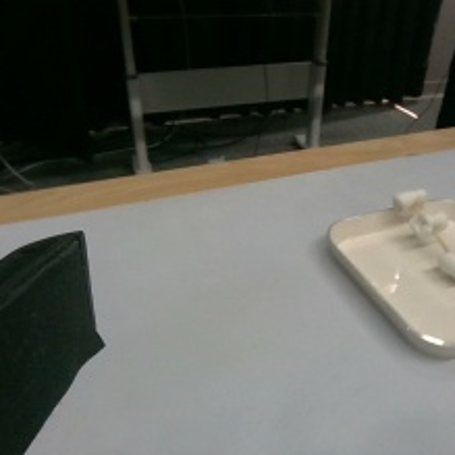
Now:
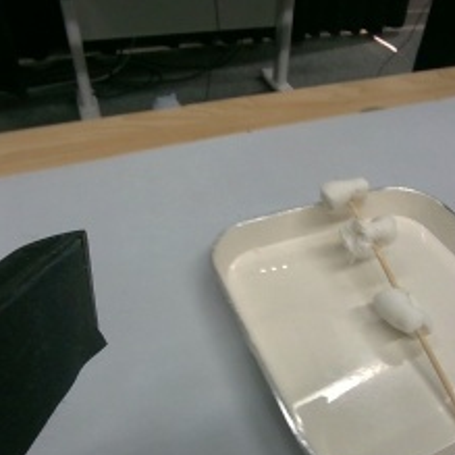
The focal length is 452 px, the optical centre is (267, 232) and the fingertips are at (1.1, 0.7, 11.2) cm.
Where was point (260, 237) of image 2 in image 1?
[356, 229]
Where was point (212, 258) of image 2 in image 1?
[330, 238]
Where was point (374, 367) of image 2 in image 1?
[442, 301]
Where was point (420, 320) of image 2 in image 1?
out of view
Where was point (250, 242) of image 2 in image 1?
[350, 232]
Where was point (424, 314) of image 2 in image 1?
out of view
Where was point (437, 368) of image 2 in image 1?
out of view
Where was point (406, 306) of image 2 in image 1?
out of view
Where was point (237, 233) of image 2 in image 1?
[343, 225]
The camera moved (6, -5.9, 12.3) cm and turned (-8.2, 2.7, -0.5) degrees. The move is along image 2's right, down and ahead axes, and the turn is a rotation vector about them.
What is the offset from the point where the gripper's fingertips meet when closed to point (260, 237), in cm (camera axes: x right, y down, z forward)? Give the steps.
In image 1: (356, 229)
Lens distortion: small
Corrected for the turn = (356, 229) rotated by (8.2, -2.7, 0.5) degrees = (335, 165)
Parallax in x = 335 − 260 = 75 px
Pixels from centre = 335 − 267 = 68 px
Depth = (focal length × move right − pixels from centre × move ahead) ÷ parallax = (452 × 6 − 68 × 12.3) ÷ 75 = (2712 − 836.4) ÷ 75 = 1875.6 ÷ 75 = 25.0 cm
Right of the camera = (x − centre x) × depth ÷ focal length = (260 − 267) × 25.0 ÷ 452 = -0.4 cm
Down from the camera = (y − centre y) × depth ÷ focal length = (237 − 232) × 25.0 ÷ 452 = 0.3 cm
From the fingertips = (right, down, depth) − fingertips = (-0.4, 0.3, 25.0) − (1.1, 0.7, 11.2) = (-1.5, -0.4, 13.8) cm
Between the fingers? no
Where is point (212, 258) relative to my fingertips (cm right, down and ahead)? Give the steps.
In image 1: (330, 238)
Lens distortion: small
Corrected for the turn = (330, 238) rotated by (8.2, -2.7, 0.5) degrees = (309, 174)
Parallax in x = 309 − 212 = 97 px
Pixels from centre = 309 − 267 = 42 px
Depth = (focal length × move right − pixels from centre × move ahead) ÷ parallax = (452 × 6 − 42 × 12.3) ÷ 97 = (2712 − 516.6) ÷ 97 = 2195.4 ÷ 97 = 22.6 cm
Right of the camera = (x − centre x) × depth ÷ focal length = (212 − 267) × 22.6 ÷ 452 = -2.8 cm
Down from the camera = (y − centre y) × depth ÷ focal length = (258 − 232) × 22.6 ÷ 452 = 1.3 cm
From the fingertips = (right, down, depth) − fingertips = (-2.8, 1.3, 22.6) − (1.1, 0.7, 11.2) = (-3.9, 0.6, 11.4) cm
Between the fingers? no
